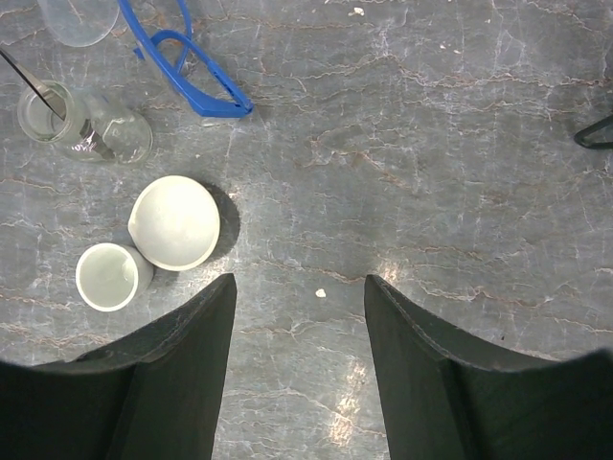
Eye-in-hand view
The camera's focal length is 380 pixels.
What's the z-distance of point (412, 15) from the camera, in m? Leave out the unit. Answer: 0.261
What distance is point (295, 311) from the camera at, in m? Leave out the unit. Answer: 0.274
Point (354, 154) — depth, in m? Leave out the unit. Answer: 0.267
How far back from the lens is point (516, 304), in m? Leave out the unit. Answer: 0.258
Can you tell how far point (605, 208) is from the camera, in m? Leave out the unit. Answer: 0.251
